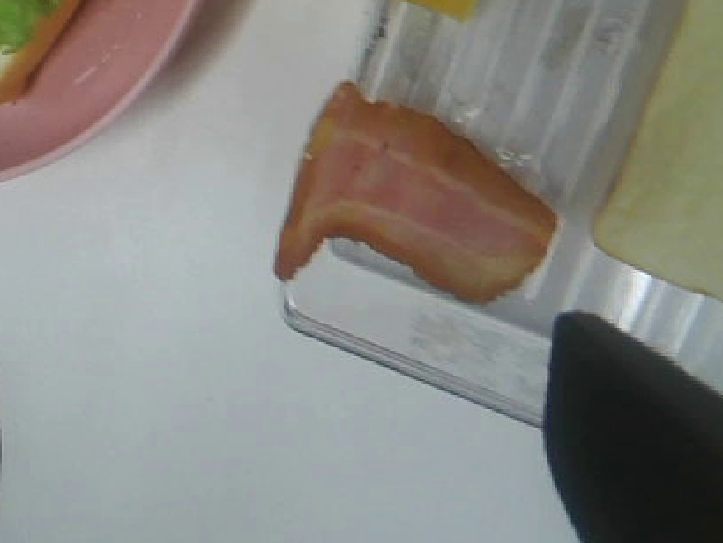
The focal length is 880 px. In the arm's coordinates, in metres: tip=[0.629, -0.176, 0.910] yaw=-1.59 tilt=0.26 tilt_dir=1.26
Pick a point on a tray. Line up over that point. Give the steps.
Tray: at (544, 78)
Where the gripper would land: (358, 161)
Offset right in the picture ≈ 0.048 m
Offset up in the picture ≈ 0.014 m
Picture right, in the arm's axes = (cos(yaw), sin(yaw)) = (cos(-1.59), sin(-1.59)) = (-0.019, -1.000)
Picture up, in the arm's axes = (-sin(yaw), cos(yaw)) = (1.000, -0.019)
Move = offset right · picture right + offset up · picture up = 0.048 · (-0.019, -1.000) + 0.014 · (1.000, -0.019) = (0.013, -0.048) m
Target = tip + move = (0.629, -0.176) + (0.013, -0.048) = (0.642, -0.224) m
Distance to move = √(0.013² + (-0.048)²) = 0.050 m
Lined up before moving (within 0.02 m)? 0.050 ≥ 0.02, so no
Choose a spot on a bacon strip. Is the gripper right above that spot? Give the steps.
Bacon strip: at (390, 182)
Where the gripper would land: (358, 161)
Offset right in the picture ≈ 0.006 m
Offset up in the picture ≈ -0.014 m
Picture right, in the arm's axes = (cos(yaw), sin(yaw)) = (cos(-1.59), sin(-1.59)) = (-0.019, -1.000)
Picture up, in the arm's axes = (-sin(yaw), cos(yaw)) = (1.000, -0.019)
Move = offset right · picture right + offset up · picture up = 0.006 · (-0.019, -1.000) + (-0.014) · (1.000, -0.019) = (-0.014, -0.006) m
Target = tip + move = (0.629, -0.176) + (-0.014, -0.006) = (0.615, -0.182) m
Distance to move = √((-0.014)² + (-0.006)²) = 0.015 m
Lined up (within 0.02 m)? 0.015 < 0.02, so yes
